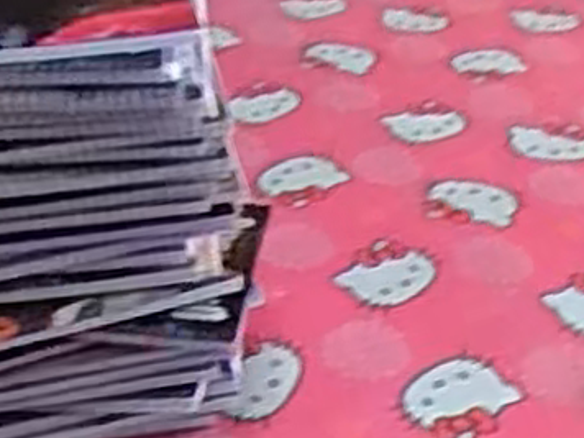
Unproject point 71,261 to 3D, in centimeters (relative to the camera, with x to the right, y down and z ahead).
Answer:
(-12.8, 2.5, 69.6)

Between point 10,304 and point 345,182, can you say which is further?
point 345,182

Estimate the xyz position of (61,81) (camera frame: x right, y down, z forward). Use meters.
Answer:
(-0.115, -0.069, 0.604)

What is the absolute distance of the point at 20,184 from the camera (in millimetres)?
649

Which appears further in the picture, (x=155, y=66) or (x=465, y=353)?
(x=465, y=353)

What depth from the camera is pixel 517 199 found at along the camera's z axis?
1.01m

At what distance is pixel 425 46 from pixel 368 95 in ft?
0.50

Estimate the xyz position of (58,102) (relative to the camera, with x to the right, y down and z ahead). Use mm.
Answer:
(-118, -59, 607)

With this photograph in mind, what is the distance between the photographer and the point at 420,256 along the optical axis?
93.3cm

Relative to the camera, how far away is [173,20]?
0.64 m

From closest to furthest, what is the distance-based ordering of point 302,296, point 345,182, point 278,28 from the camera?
1. point 302,296
2. point 345,182
3. point 278,28

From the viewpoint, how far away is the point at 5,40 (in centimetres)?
60.7

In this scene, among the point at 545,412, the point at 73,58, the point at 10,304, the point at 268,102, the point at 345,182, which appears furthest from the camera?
the point at 268,102

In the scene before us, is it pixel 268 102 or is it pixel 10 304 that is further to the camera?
pixel 268 102

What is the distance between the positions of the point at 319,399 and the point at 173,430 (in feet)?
0.33

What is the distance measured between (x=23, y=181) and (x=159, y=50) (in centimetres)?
10.4

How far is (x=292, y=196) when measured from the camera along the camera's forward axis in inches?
40.65

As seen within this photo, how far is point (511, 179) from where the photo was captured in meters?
1.04

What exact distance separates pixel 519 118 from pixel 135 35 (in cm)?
59.3

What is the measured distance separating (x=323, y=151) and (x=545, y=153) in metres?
0.21

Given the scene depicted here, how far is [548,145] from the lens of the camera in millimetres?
1091

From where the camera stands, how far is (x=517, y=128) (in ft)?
3.64

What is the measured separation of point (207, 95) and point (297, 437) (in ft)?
0.81
